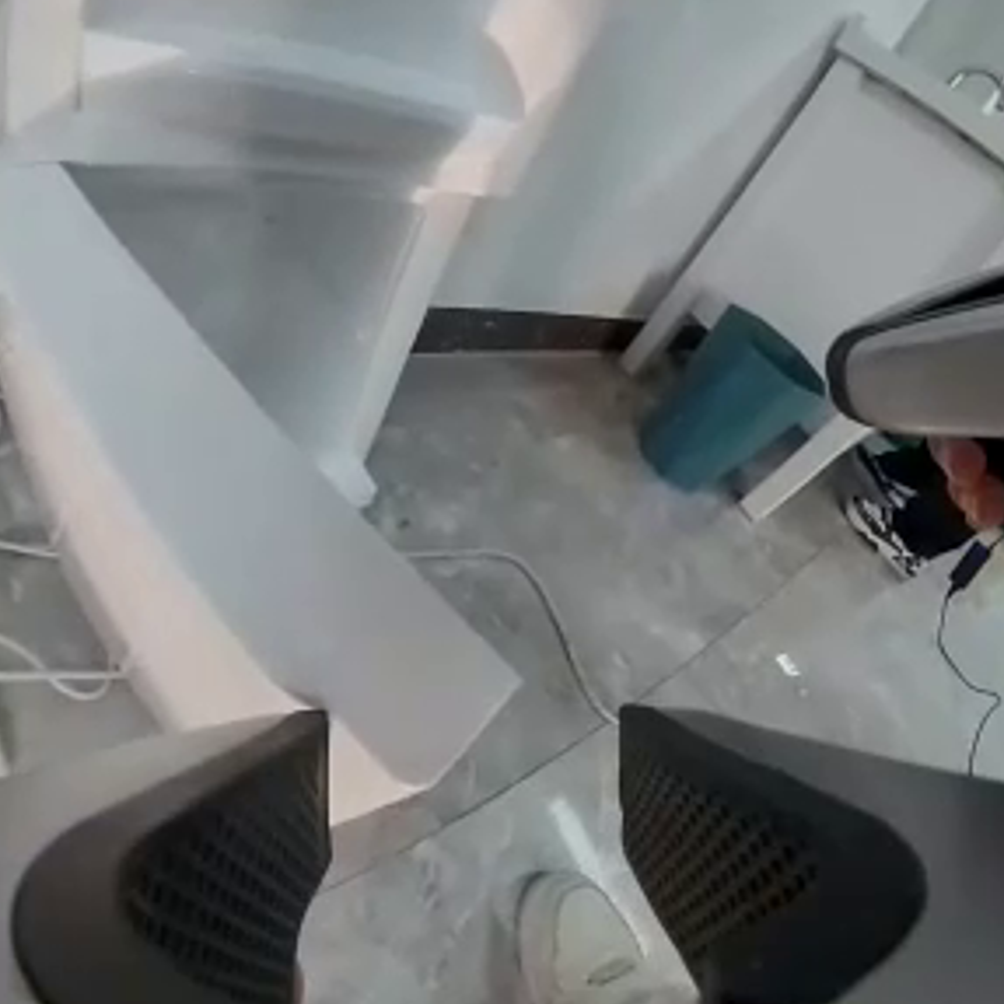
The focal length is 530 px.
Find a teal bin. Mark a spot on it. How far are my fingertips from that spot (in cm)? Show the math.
Where the fingertips would meet: at (516, 702), depth ≈ 11.0 cm
Teal bin: at (729, 397), depth ≈ 79.1 cm
Forward = object depth − fingertip depth = 79.1 − 11.0 = 68.1 cm
Right of the fingertips ≈ 38.8 cm
Down from the fingertips ≈ -15.4 cm
Straight-line distance = √(forward² + right² + down²) = √(68.1² + 38.8² + (-15.4)²) = 79.9 cm
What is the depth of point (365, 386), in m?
0.486
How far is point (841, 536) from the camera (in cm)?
111.9
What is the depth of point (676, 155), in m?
0.768
